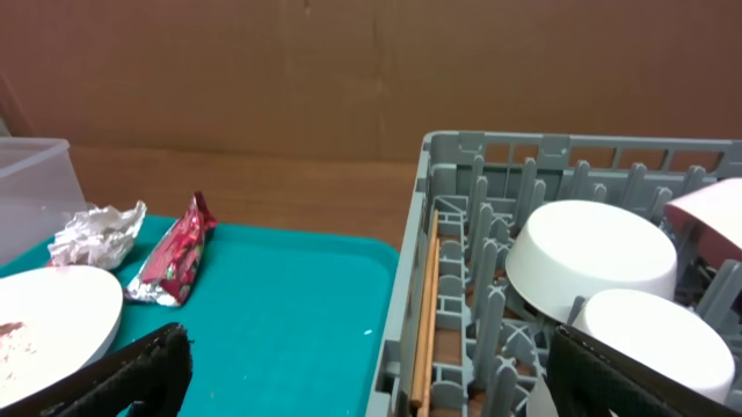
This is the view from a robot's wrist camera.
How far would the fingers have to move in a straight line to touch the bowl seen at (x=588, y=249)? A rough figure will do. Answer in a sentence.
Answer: The bowl seen at (x=588, y=249) sits 9 inches from the gripper's fingertips.
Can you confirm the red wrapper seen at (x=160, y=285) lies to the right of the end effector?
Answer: No.
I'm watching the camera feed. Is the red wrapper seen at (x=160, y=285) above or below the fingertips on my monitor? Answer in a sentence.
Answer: The red wrapper seen at (x=160, y=285) appears above the fingertips in the frame.
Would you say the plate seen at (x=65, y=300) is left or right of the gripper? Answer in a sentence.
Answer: Measured against the claw, the plate seen at (x=65, y=300) lies left.
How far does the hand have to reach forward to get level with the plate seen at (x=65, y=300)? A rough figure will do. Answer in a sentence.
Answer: The remaining forward travel before the fingers are even with the plate seen at (x=65, y=300) is 8 inches.
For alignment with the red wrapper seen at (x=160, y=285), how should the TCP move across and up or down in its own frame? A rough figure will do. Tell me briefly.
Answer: It's 7 inches to the left and 5 inches down.
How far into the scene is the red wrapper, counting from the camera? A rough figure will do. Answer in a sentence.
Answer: Seen from the camera, the red wrapper lies at a depth of 13 inches.
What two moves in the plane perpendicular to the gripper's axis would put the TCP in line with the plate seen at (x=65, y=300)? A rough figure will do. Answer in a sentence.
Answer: The gripper should go 11 inches to the left and 6 inches down.
